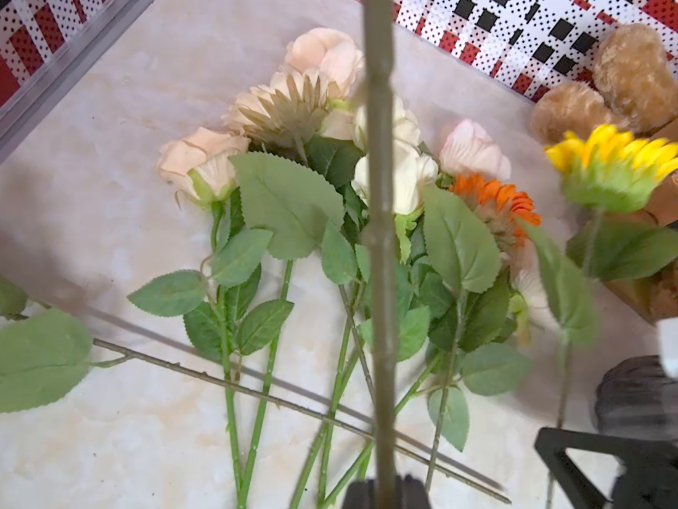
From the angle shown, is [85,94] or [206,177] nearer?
[206,177]

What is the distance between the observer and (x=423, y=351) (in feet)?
1.176

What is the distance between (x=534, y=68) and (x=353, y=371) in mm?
429

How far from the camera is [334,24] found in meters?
0.479

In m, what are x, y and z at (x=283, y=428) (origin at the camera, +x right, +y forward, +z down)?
(-0.040, 0.316, 0.123)

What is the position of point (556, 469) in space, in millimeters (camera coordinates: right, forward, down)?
(142, 253, 131)

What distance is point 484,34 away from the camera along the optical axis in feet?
1.658

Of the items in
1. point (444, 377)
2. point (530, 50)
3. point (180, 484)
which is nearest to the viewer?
point (180, 484)

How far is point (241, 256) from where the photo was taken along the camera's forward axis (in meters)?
0.321

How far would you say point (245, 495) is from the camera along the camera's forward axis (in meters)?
0.287

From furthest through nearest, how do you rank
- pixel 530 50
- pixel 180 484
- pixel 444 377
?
pixel 530 50
pixel 444 377
pixel 180 484

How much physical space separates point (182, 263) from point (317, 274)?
108 mm

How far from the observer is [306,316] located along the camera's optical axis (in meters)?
0.350

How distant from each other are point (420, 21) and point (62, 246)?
45.1 cm

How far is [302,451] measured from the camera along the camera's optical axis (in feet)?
1.027

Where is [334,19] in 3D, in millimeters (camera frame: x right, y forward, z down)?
(-2, 481, -248)

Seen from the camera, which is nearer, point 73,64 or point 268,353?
point 268,353

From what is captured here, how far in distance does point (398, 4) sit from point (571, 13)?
201mm

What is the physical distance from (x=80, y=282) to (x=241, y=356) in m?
0.127

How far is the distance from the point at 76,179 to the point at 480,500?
0.403 metres

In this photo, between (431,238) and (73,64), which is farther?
(73,64)

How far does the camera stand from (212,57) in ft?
1.394

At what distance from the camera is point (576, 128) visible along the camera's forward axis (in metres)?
0.384
